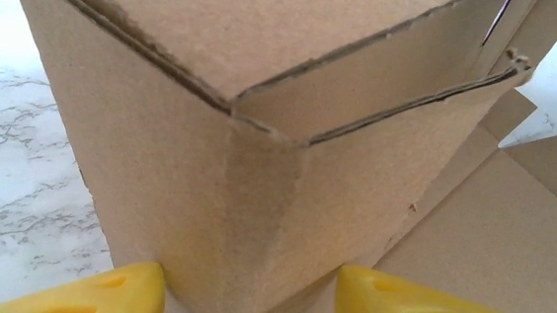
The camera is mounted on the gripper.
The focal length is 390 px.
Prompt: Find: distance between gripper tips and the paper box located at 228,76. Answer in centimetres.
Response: 6.3 centimetres

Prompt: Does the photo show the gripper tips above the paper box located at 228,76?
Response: no

